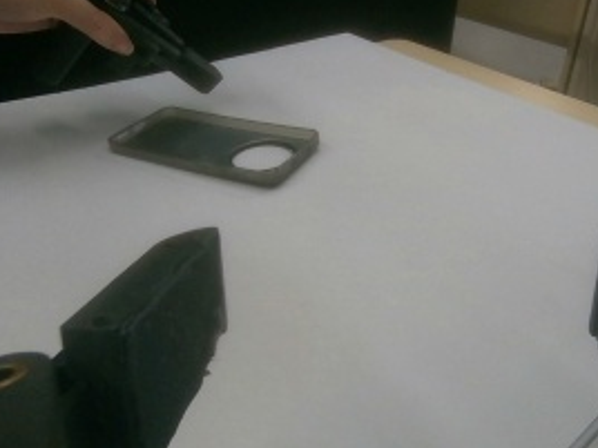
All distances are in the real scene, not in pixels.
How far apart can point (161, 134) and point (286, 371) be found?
0.928 ft

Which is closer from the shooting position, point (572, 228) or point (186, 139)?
point (572, 228)

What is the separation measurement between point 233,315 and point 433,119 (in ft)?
0.925

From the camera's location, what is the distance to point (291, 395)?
221 mm

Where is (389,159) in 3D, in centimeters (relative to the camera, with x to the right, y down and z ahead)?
(7.4, -5.2, 38.7)

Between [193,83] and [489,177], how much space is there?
27.7 centimetres

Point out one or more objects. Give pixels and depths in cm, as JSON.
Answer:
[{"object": "case", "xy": [215, 145], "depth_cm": 42.0}]

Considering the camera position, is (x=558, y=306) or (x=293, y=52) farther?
(x=293, y=52)

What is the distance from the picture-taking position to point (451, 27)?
1470 millimetres

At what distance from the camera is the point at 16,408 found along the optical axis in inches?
2.33

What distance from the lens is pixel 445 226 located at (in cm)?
31.0

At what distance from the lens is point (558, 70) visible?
1.999 metres

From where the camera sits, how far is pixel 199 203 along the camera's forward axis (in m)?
0.354

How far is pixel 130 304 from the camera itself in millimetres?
73

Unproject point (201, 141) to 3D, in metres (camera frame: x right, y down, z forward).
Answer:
(-0.081, -0.071, 0.429)

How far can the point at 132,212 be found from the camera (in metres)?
0.351

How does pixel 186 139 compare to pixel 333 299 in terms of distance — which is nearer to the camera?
pixel 333 299

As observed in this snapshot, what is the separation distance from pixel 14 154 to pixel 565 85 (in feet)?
5.917
